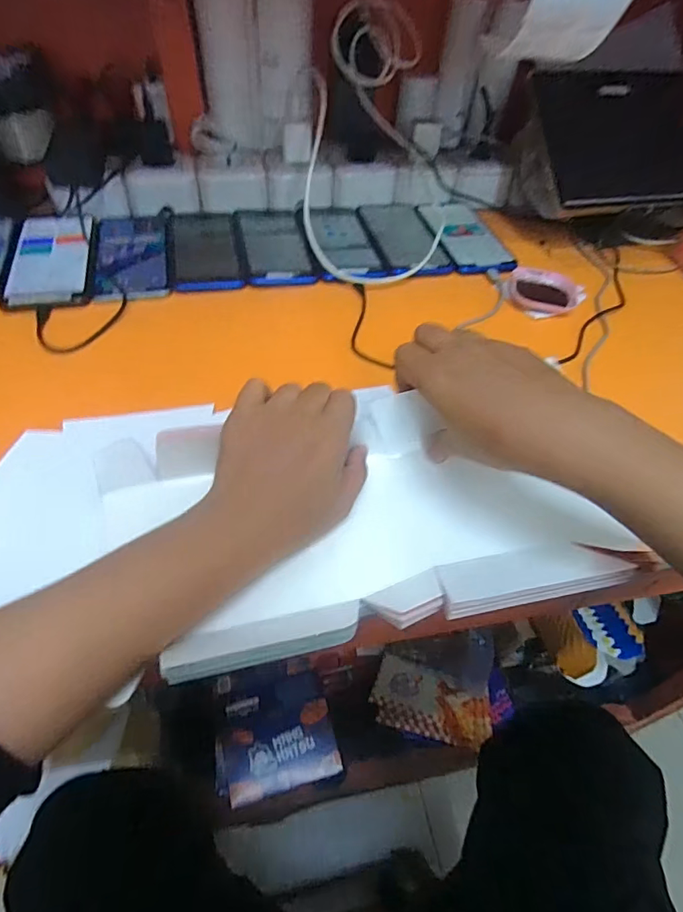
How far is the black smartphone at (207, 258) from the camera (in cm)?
55.3
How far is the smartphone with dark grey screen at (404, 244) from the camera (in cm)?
58.5
